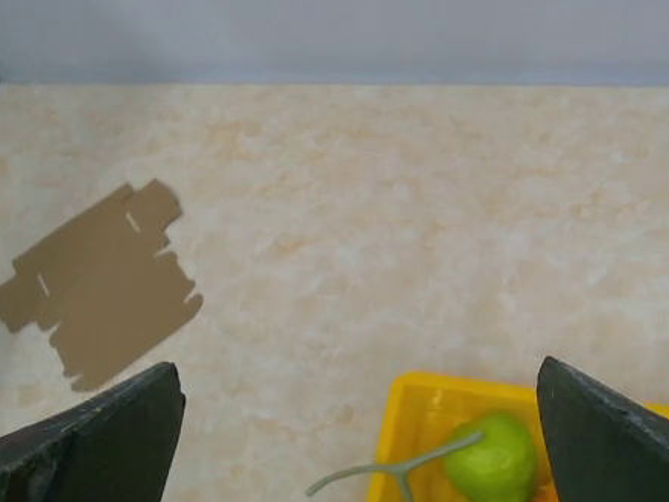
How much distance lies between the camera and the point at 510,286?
0.571m

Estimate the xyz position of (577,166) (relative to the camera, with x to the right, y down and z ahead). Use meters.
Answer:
(0.260, -0.090, 0.627)

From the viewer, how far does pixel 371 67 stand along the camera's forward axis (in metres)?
0.768

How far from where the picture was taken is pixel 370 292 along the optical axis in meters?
0.606

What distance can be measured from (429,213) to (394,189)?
5.4cm

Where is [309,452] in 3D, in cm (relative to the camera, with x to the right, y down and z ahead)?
(-2.3, 18.3, 53.2)

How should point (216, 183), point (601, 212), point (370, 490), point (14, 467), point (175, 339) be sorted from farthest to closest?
point (216, 183) → point (175, 339) → point (601, 212) → point (370, 490) → point (14, 467)

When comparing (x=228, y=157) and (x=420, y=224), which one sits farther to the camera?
(x=228, y=157)

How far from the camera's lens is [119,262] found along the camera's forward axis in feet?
2.343

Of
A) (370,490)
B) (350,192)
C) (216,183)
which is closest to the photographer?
(370,490)

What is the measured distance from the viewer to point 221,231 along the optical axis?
70.0 cm

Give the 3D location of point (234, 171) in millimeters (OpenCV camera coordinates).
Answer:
(-121, -97, 748)

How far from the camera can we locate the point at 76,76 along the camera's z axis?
0.937 metres

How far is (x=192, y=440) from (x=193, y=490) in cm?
4.8

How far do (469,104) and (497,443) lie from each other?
42.9 cm

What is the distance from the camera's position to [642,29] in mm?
625

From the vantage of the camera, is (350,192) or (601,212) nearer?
(601,212)

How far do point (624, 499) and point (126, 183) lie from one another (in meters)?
0.768

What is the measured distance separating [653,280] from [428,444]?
261mm

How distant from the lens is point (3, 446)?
92 mm

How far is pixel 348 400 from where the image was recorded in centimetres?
55.0

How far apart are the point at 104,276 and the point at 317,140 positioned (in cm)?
29.7

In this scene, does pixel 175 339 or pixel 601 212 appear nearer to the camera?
pixel 601 212
